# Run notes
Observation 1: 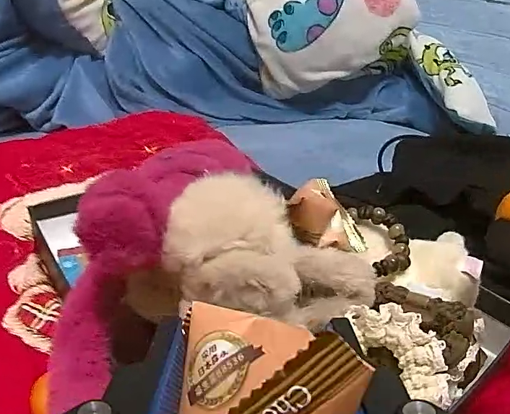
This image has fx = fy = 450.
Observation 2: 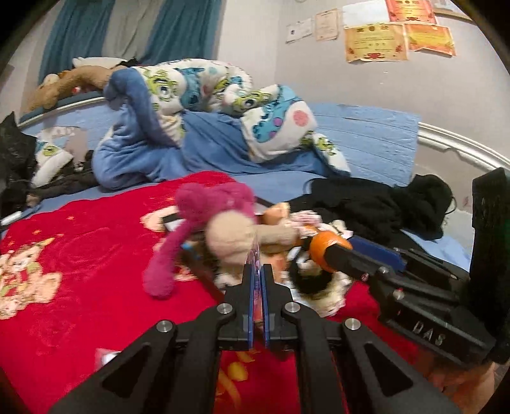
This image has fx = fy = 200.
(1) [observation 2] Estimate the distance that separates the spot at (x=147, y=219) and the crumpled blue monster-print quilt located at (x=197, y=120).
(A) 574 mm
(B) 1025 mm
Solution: A
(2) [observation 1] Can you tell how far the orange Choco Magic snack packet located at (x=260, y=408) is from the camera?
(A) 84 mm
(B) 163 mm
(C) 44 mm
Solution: A
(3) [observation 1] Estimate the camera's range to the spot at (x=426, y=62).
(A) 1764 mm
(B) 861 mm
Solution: B
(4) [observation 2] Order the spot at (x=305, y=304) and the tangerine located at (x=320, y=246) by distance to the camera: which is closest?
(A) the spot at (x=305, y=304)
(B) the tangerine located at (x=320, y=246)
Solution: B
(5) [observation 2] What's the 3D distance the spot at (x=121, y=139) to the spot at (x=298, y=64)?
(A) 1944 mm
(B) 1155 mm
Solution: B
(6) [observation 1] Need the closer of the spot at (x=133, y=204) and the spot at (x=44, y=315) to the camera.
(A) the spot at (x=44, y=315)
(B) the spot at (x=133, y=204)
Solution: B
